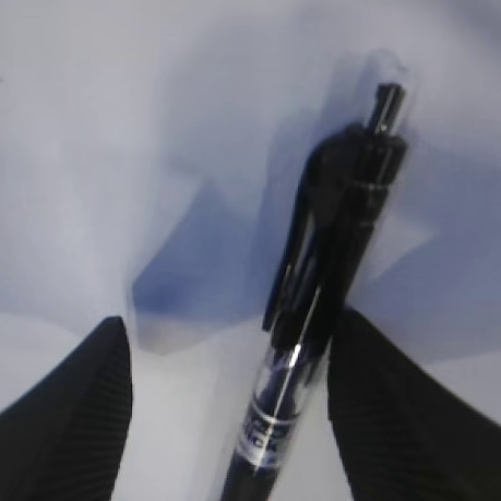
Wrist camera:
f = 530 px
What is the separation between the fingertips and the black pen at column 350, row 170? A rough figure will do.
Roughly 48 mm
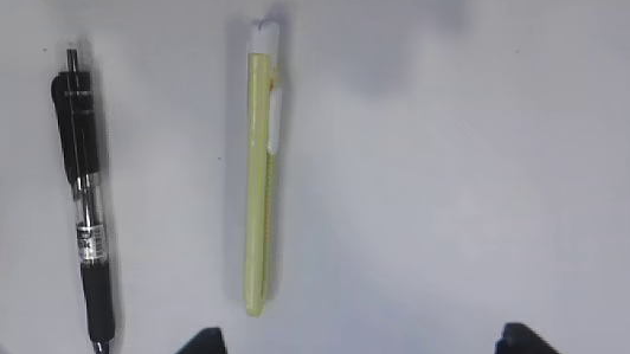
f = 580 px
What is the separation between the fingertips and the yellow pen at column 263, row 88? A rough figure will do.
Roughly 141 mm
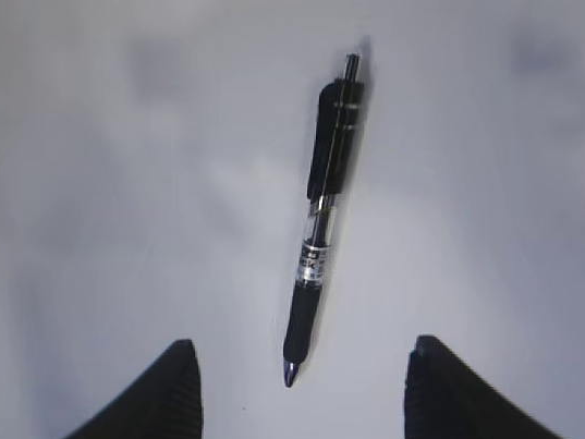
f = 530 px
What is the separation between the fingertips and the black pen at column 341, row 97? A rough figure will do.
Roughly 110 mm
